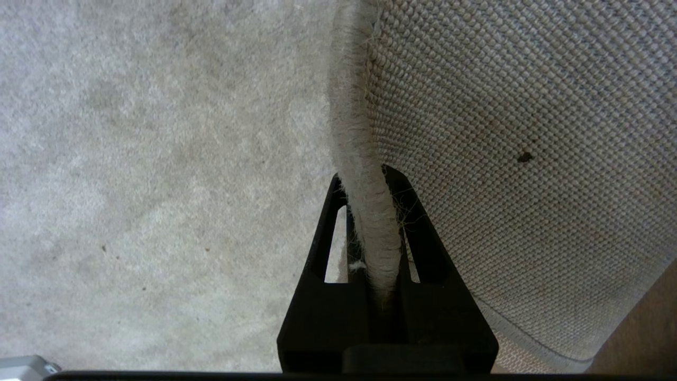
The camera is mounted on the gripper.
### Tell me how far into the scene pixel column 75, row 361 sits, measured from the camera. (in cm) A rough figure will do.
approx. 41 cm

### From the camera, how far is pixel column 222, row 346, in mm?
approx. 383 mm

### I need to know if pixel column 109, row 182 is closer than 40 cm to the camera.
yes

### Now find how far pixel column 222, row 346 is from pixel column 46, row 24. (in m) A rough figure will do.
approx. 0.33 m

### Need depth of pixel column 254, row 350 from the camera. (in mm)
approx. 386 mm

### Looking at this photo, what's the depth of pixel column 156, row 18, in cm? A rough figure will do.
approx. 22 cm

